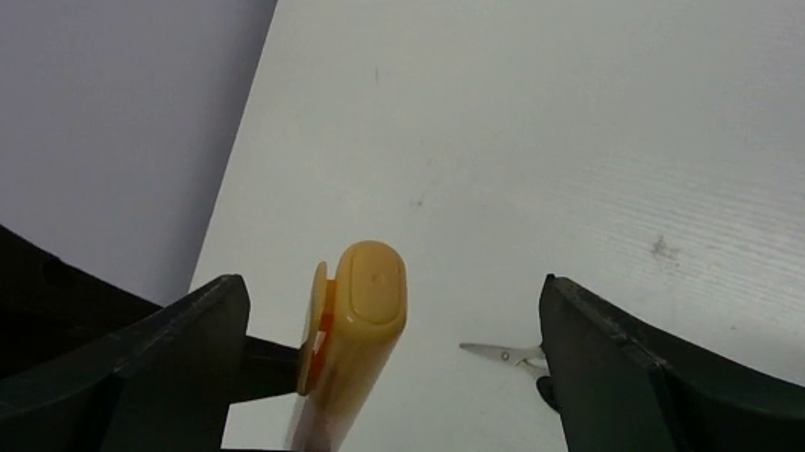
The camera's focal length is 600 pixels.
Query: Quick one: is the highlighter near [358, 330] closer to the lens than the scissors near [509, 356], or farther?
Result: Closer.
Query: From the camera's view, does the gripper sit left or right of the scissors near [509, 356]?
Result: Left.
Query: The highlighter near [358, 330] is the destination. Which way should the scissors near [509, 356] be pushed: left or right?
Result: Left.
